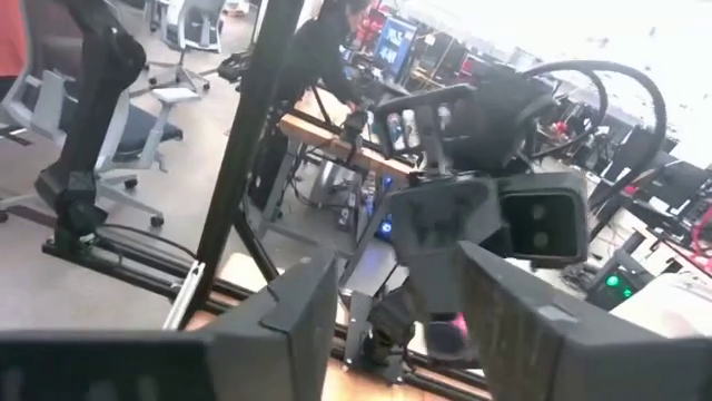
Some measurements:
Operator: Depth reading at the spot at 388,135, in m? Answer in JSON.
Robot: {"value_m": 0.214}
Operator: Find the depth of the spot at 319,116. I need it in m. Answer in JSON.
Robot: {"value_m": 2.046}
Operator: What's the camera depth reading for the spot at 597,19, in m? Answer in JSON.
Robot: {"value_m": 3.270}
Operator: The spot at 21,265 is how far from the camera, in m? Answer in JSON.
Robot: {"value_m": 1.420}
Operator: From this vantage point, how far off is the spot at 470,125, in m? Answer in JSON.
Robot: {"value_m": 0.210}
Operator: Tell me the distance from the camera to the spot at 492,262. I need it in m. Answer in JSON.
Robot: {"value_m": 0.085}
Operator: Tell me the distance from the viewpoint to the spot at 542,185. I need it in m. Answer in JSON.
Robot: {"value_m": 0.213}
